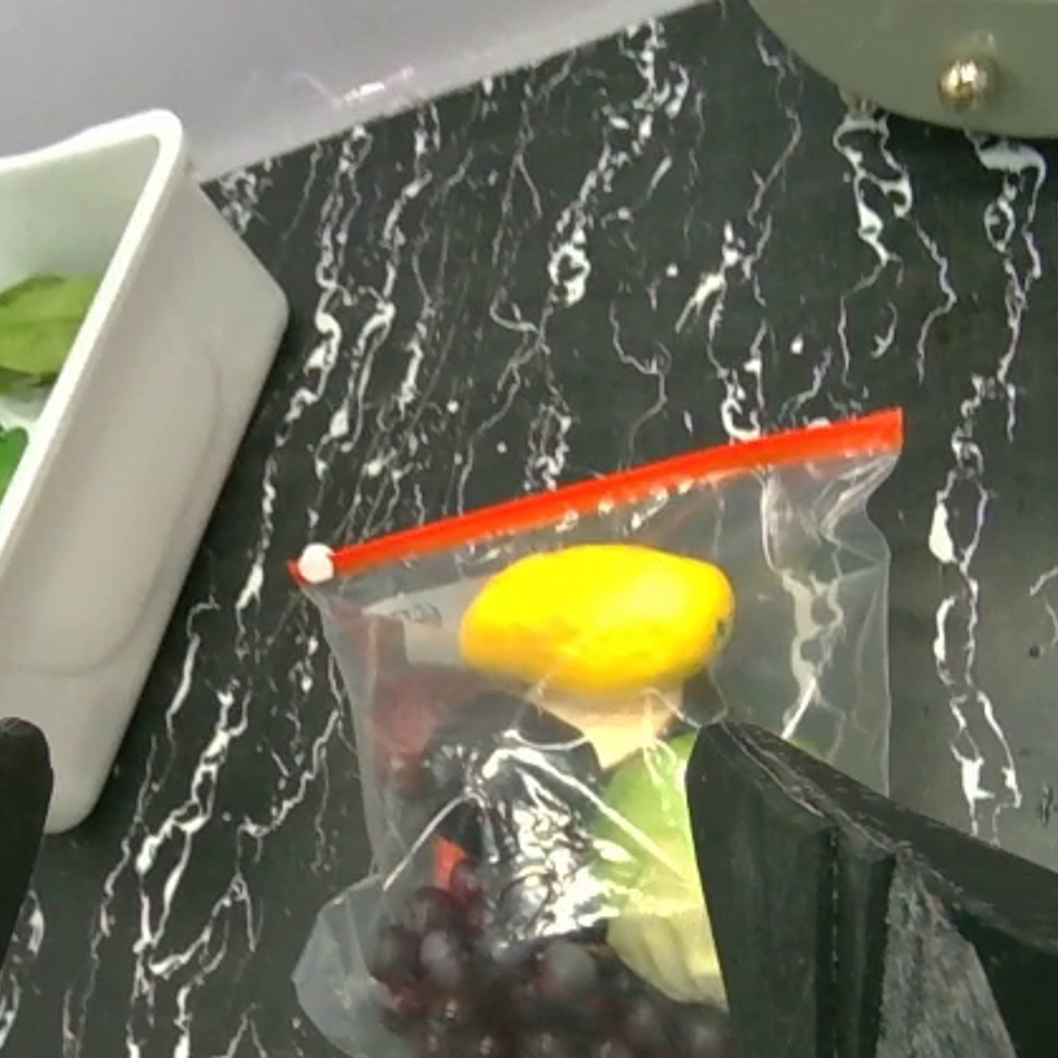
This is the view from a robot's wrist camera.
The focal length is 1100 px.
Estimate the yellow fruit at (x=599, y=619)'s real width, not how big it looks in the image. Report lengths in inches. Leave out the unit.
2.3
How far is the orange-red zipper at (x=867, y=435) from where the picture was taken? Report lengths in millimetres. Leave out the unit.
377
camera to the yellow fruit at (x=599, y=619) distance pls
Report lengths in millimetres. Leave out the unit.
414
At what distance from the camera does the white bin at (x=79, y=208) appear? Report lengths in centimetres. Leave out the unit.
70.0
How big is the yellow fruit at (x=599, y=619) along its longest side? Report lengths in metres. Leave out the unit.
0.108
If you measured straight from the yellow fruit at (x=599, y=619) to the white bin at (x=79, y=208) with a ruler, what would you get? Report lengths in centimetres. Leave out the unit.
48.4
